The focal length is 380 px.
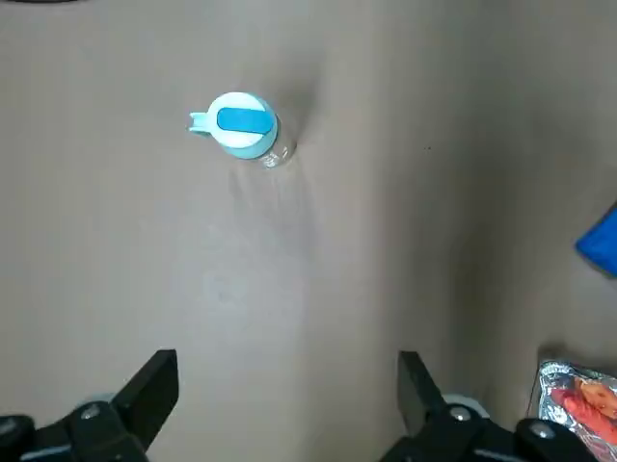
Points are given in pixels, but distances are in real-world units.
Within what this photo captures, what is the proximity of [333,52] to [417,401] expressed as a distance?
20.82 inches

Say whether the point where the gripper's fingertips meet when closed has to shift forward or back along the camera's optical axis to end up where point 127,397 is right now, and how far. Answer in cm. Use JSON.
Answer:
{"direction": "back", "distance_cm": 4.8}

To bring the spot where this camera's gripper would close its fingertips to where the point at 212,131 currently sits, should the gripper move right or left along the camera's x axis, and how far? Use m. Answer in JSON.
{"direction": "left", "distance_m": 0.087}

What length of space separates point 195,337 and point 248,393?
4.98 inches

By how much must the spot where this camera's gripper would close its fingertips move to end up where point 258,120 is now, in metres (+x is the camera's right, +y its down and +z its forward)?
(-0.041, -0.162, 0.203)

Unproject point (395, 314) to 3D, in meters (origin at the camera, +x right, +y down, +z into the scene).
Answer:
(0.134, 0.122, 0.585)

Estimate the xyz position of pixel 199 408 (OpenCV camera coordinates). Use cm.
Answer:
(-18.4, 28.6, 61.6)

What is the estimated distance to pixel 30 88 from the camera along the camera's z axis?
55.2cm

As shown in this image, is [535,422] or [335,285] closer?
[535,422]

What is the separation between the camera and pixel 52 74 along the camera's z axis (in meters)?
0.55

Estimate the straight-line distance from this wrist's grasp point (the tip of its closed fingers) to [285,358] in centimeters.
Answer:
46.9

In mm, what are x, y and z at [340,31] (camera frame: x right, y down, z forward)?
(44, -293, 530)

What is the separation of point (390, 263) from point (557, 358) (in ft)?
1.02

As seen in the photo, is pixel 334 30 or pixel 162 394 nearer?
pixel 162 394

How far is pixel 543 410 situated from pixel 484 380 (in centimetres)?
9.6

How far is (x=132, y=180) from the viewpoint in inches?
22.36

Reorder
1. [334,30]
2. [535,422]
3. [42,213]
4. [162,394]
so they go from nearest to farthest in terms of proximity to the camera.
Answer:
1. [535,422]
2. [162,394]
3. [334,30]
4. [42,213]

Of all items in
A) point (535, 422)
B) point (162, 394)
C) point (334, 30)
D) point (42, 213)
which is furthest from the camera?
point (42, 213)

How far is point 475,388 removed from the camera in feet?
1.96

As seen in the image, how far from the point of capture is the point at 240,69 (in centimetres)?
54.1

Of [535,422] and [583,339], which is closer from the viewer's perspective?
[535,422]

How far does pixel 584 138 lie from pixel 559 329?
0.29 m

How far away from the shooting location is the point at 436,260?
57.2 cm

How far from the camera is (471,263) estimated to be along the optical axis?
0.57 m

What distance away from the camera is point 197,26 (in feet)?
1.75

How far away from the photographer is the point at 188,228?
1.890ft

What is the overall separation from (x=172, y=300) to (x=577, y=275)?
2.075ft
